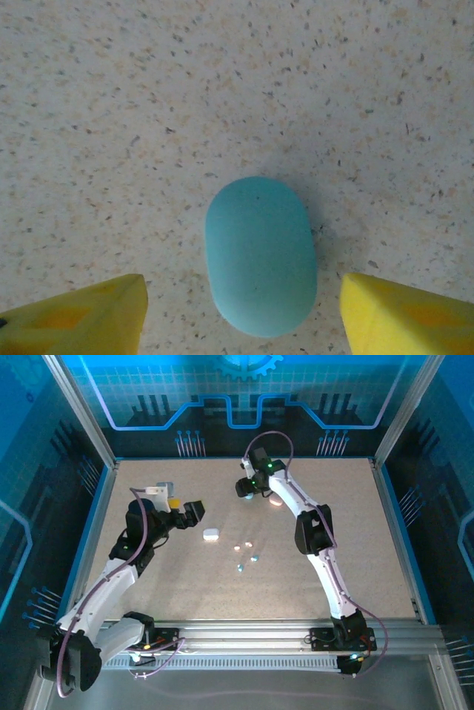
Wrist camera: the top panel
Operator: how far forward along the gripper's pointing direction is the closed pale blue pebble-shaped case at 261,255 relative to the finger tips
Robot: approx. 1.4 centimetres
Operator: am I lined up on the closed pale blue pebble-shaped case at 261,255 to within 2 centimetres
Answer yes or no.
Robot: yes
